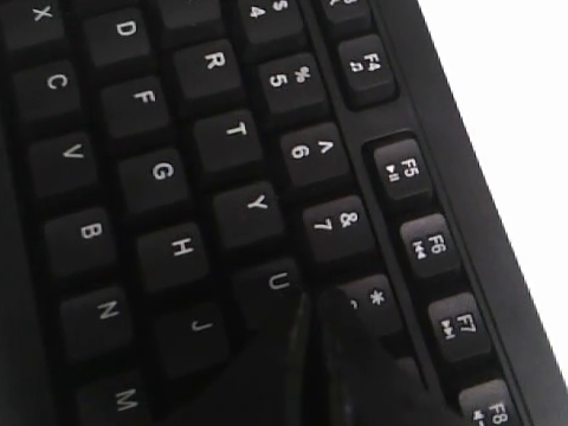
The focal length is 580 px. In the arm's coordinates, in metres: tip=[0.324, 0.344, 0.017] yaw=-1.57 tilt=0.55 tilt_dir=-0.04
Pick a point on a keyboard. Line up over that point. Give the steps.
Keyboard: at (166, 117)
Where the gripper would land: (310, 360)
Gap right in the image ≈ -0.036 m
Gap up in the image ≈ 0.057 m
Image right, in the arm's axes = (cos(yaw), sin(yaw)) = (cos(-1.57), sin(-1.57)) = (0.001, -1.000)
Image up, in the arm's axes = (-sin(yaw), cos(yaw)) = (1.000, 0.001)
Move = gap right × image right + gap up × image up = -0.036 × (0.001, -1.000) + 0.057 × (1.000, 0.001) = (0.057, 0.036) m
New position = tip + move = (0.324, 0.344) + (0.057, 0.036) = (0.381, 0.380) m
Length of the move = √(0.057² + 0.036²) = 0.067 m
Lined up before the move (within 0.02 m)? 0.067 ≥ 0.02, so no
